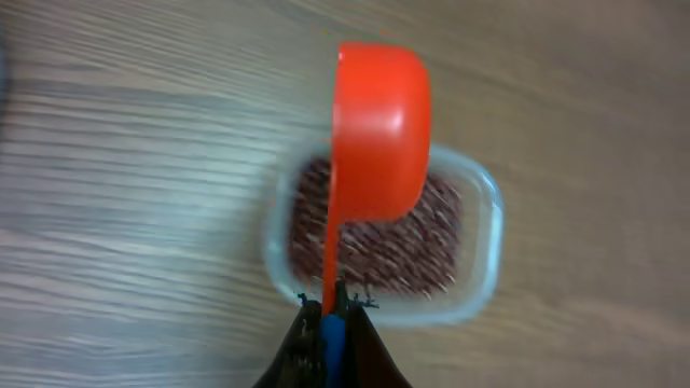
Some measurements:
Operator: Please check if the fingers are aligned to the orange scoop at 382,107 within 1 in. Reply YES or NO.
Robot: NO.
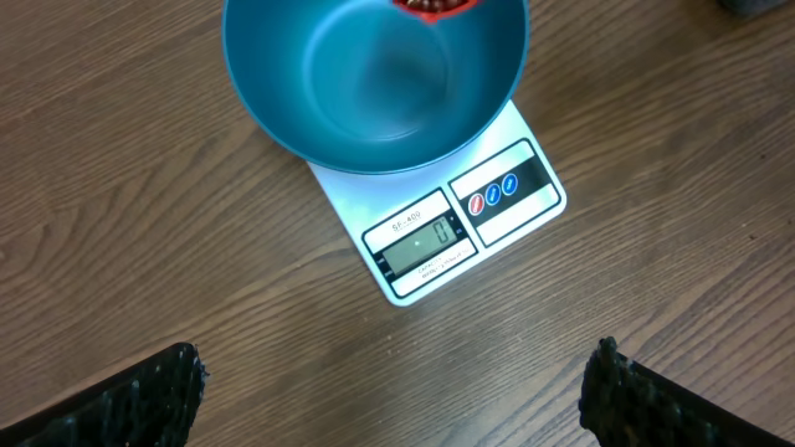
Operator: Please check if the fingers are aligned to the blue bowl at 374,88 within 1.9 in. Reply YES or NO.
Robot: YES.
